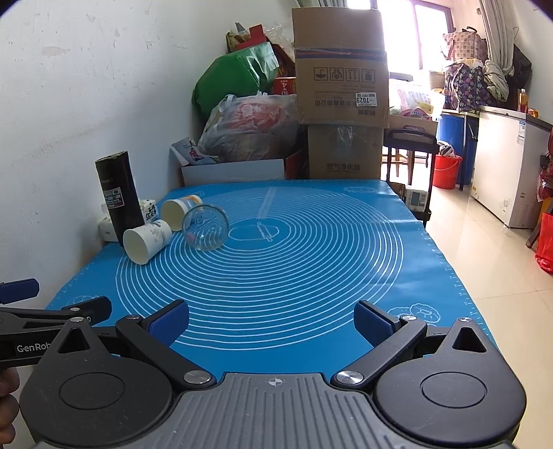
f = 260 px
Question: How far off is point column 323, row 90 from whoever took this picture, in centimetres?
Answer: 60.6 cm

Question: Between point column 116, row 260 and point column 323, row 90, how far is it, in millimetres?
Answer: 650 mm

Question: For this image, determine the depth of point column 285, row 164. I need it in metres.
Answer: 0.761 m

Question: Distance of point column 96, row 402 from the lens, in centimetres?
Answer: 3.9 cm

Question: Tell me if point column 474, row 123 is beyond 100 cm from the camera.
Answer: yes

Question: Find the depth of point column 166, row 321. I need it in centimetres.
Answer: 10.4 cm

